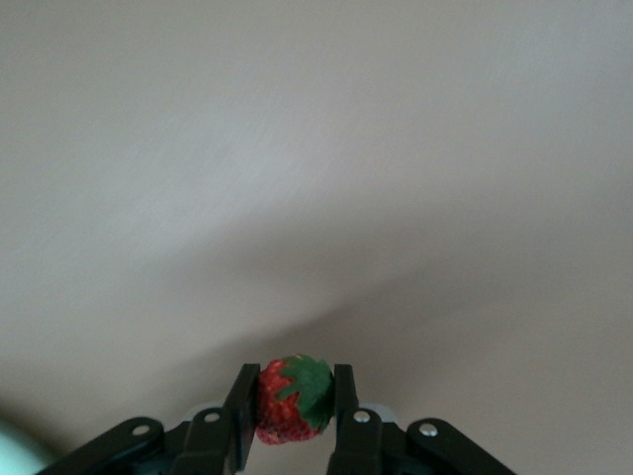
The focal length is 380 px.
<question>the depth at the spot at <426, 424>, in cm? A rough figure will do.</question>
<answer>Somewhere near 11 cm.</answer>
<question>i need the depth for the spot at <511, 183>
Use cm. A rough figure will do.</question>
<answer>Around 23 cm.</answer>
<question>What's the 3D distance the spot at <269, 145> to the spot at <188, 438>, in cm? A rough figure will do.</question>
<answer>Around 15 cm, point to point.</answer>
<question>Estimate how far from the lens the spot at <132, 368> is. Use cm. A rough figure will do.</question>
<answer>Roughly 21 cm.</answer>
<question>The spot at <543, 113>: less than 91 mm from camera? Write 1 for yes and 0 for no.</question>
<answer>0</answer>
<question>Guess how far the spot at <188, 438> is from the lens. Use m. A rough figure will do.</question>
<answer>Approximately 0.10 m.</answer>
